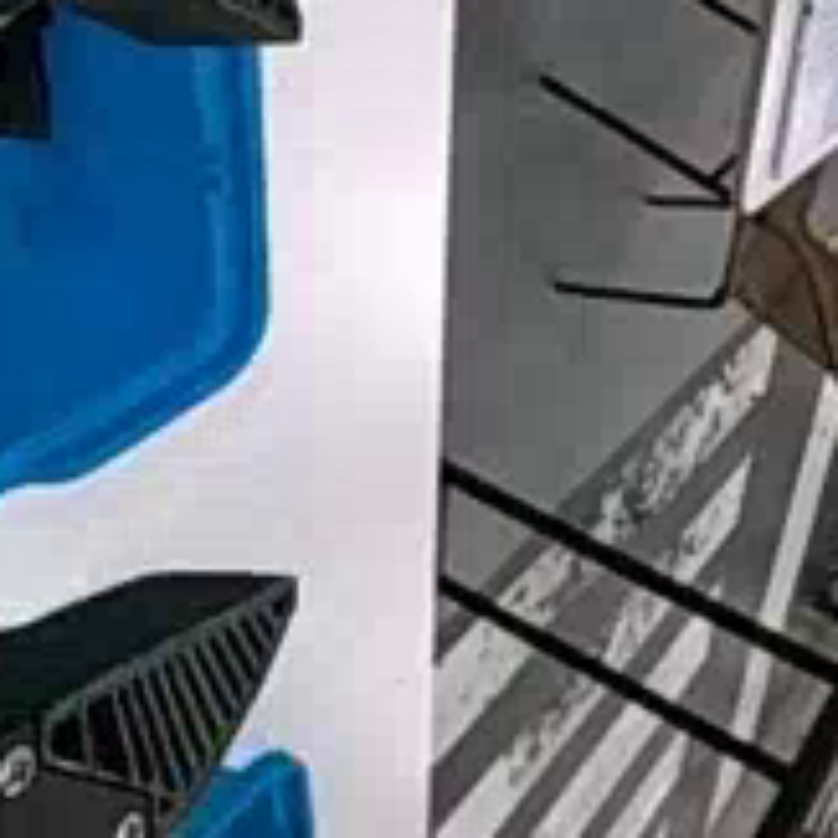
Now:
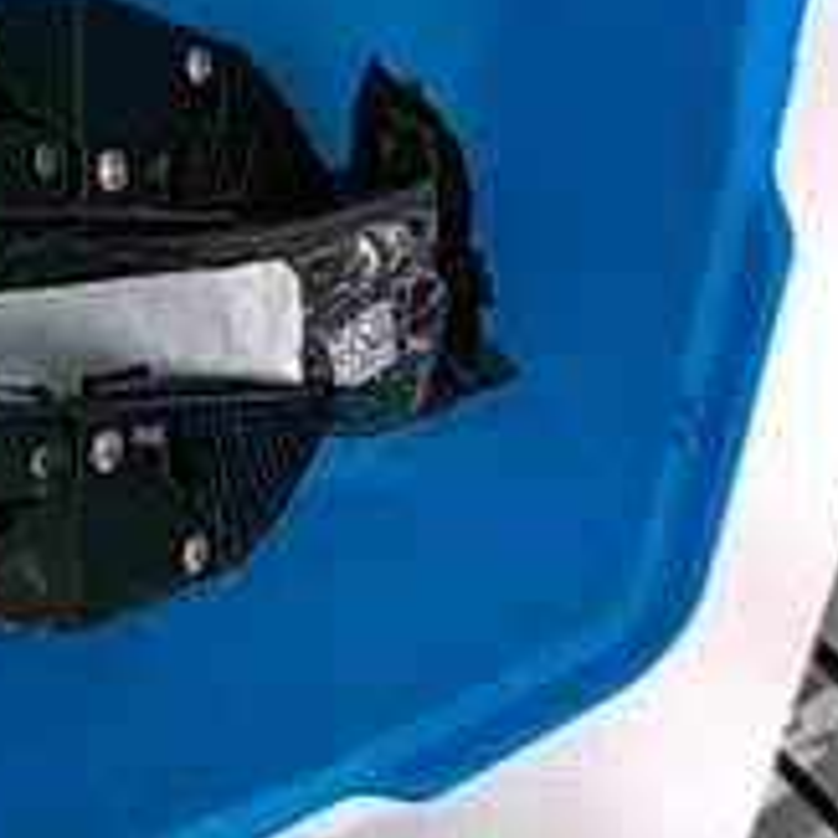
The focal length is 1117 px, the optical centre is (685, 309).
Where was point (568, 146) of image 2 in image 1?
out of view
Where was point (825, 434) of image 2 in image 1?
[392, 225]
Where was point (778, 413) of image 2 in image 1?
[343, 209]
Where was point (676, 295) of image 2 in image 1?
[179, 69]
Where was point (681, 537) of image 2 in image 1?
[238, 261]
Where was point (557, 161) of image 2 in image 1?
out of view
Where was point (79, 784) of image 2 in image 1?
out of view
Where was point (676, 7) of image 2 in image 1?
out of view
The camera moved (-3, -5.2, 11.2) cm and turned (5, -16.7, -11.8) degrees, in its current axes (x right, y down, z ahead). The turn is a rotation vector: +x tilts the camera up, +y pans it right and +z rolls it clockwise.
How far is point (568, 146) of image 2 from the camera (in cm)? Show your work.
In image 1: out of view, so can't triangulate
Depth: about 22.6 cm
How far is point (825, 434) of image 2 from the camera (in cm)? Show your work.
In image 1: (392, 225)
Lens distortion: small
Without the rotation = (392, 225) rotated by (-5, 16.7, 11.8) degrees = (735, 301)
Disparity in y = 301 - 434 = -133 px
Pixels from centre = 301 - 309 = -8 px
Depth = (focal length * move down - pixels from centre * move ahead) / disparity = (1117 * (-5.2) - (-8) * 11.2) / (-133) = (-5808.4 - (-89.6)) / (-133) = -5718.8 / (-133) = 43.0 cm
